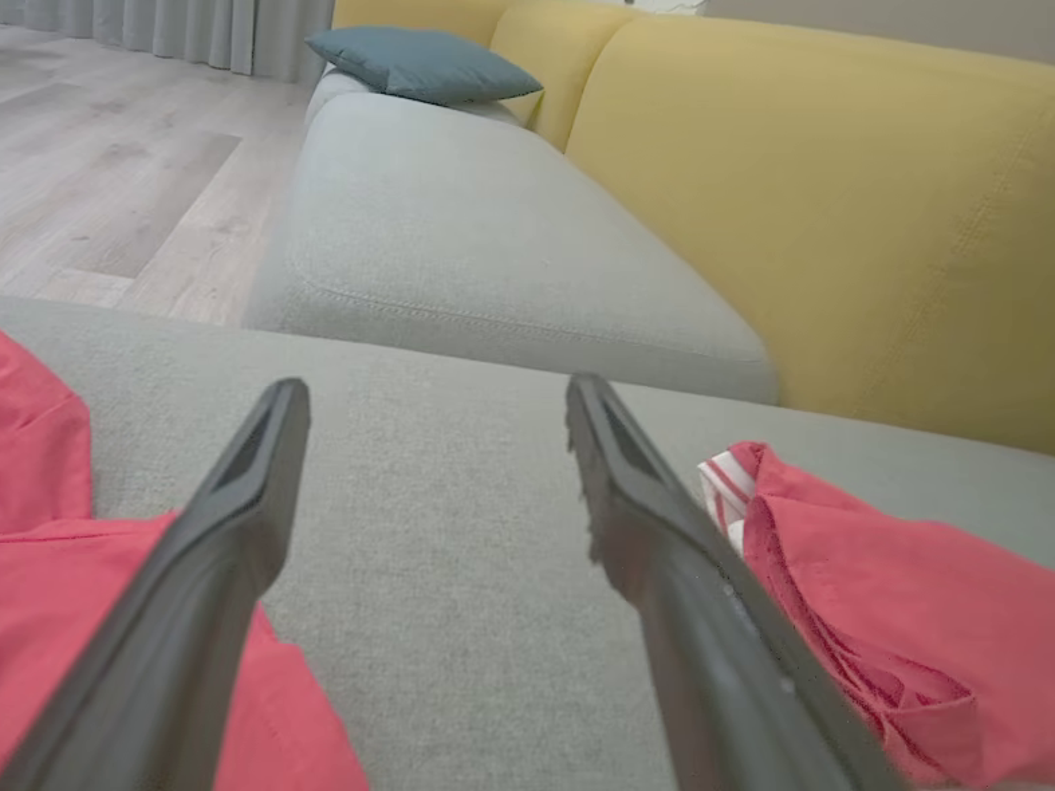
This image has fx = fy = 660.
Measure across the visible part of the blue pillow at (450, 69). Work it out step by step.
Actual size ≈ 64.5 cm
Edge pixels: (307, 41), (541, 88)
Size in pixels = √((541 - 307)² + (88 - 41)²) = 239 px
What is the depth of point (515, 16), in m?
2.339
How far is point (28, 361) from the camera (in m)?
0.266
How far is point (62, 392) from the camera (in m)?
0.269
